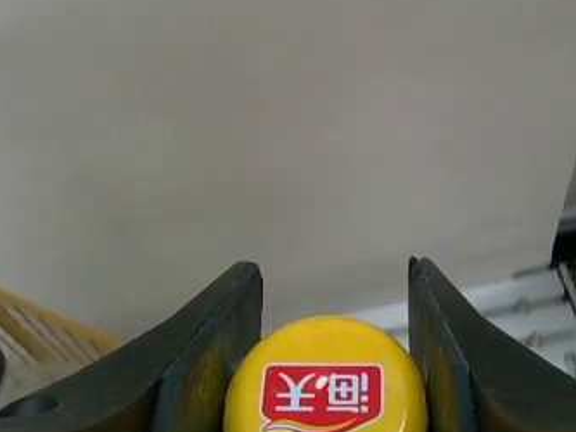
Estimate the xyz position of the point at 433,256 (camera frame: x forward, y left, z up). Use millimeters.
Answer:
(496, -107, -30)

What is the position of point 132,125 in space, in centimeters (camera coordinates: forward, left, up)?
(35.8, 7.9, 4.7)

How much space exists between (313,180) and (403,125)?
6.5 cm

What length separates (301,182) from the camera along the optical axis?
1.354 feet

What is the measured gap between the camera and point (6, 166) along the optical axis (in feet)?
1.217

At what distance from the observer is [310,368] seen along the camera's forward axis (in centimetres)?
11.0

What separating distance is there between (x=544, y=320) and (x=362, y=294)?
14.1cm

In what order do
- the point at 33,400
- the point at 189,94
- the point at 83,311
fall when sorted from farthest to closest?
1. the point at 83,311
2. the point at 189,94
3. the point at 33,400

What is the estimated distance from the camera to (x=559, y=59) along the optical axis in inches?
13.94

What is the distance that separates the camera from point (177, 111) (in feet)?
1.160

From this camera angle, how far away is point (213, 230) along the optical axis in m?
0.438

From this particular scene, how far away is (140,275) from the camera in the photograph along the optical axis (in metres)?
0.466

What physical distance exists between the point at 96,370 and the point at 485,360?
50mm

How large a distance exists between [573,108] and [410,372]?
1.073 feet

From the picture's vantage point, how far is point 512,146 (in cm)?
40.9

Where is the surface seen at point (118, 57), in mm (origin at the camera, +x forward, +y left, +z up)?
(322, 78, 73)

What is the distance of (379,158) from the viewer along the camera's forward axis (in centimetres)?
40.3

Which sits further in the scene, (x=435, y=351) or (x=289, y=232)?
(x=289, y=232)

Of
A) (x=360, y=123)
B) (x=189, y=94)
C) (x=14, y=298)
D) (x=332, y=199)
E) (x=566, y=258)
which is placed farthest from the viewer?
(x=566, y=258)

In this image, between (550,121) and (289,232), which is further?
(289,232)

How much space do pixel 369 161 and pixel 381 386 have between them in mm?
305

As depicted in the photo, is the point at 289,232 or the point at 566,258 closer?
the point at 289,232

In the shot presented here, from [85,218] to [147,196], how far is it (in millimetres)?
41
